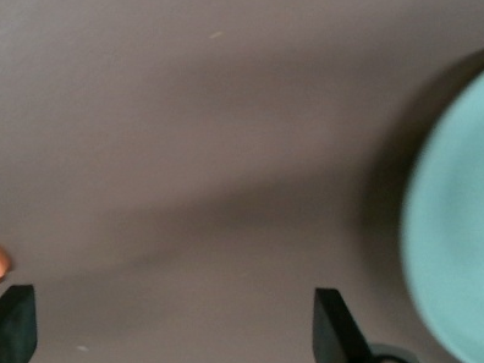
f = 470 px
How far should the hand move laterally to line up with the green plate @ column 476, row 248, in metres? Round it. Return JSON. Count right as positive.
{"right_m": 0.15}

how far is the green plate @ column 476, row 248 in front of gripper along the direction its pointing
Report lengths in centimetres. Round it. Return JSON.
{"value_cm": 9}

